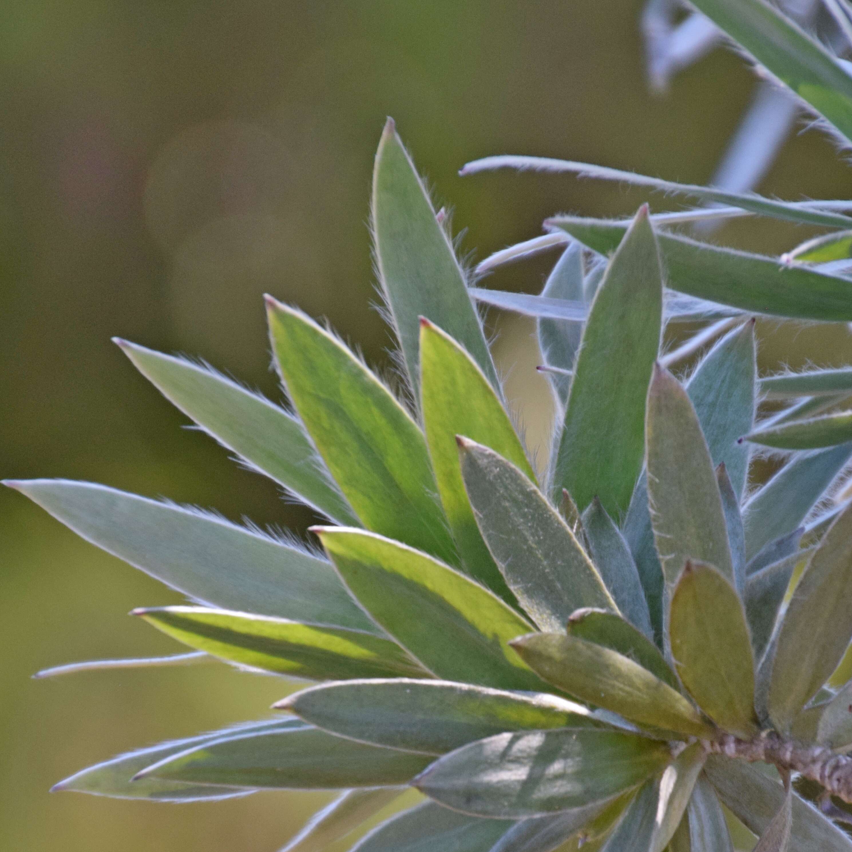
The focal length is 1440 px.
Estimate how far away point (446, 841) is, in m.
0.232
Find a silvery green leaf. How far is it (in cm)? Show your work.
Position in the image: (202, 553)
Edge pixels: (9, 484), (373, 628)
Apparent size = √((373 - 9)² + (628 - 484)²) = 391 px
Actual size ≈ 6.5 cm
Distance from the camera = focal length · actual size / apparent size = 1440 · 6.5 / 391 = 23.9 cm
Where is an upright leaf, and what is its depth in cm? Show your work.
Position in the image: (360, 433)
Edge pixels: (270, 299), (442, 556)
Apparent size = √((442 - 270)² + (556 - 299)²) = 309 px
Actual size ≈ 4.8 cm
Distance from the camera = focal length · actual size / apparent size = 1440 · 4.8 / 309 = 22.4 cm
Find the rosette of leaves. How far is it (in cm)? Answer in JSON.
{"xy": [540, 628], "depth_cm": 21.0}
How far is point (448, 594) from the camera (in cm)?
20.8
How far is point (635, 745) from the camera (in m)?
0.210
